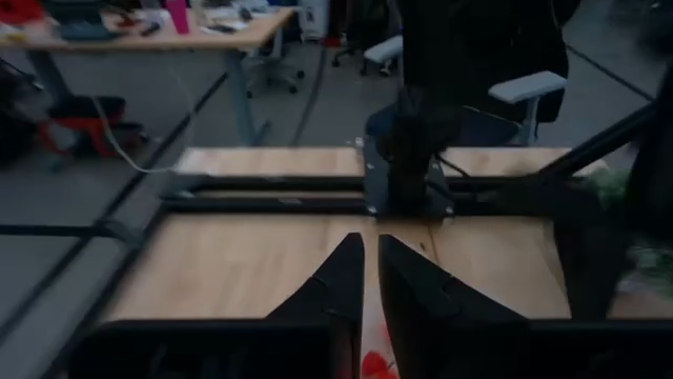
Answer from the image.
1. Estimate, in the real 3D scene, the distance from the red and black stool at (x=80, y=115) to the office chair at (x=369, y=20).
248.5 centimeters.
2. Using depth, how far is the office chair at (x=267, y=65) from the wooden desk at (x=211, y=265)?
311.8 centimeters.
